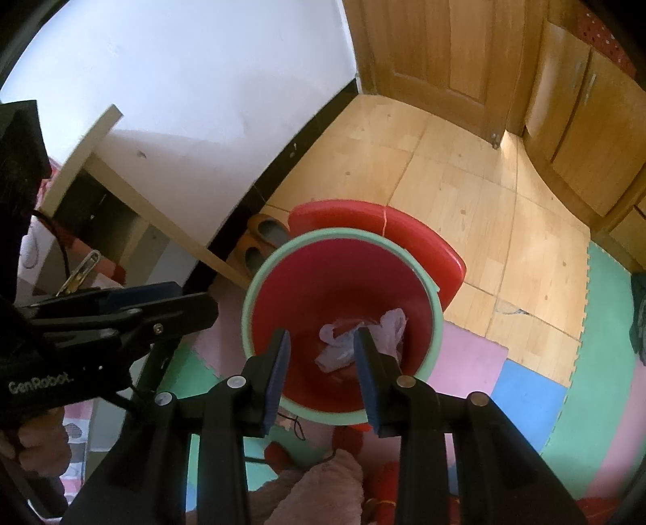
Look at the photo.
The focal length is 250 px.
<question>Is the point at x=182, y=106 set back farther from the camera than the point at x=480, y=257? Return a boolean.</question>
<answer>False</answer>
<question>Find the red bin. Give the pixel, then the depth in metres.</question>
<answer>x=433, y=311, 0.254m</answer>
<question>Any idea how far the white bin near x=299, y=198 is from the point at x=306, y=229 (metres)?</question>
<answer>Not in view.</answer>
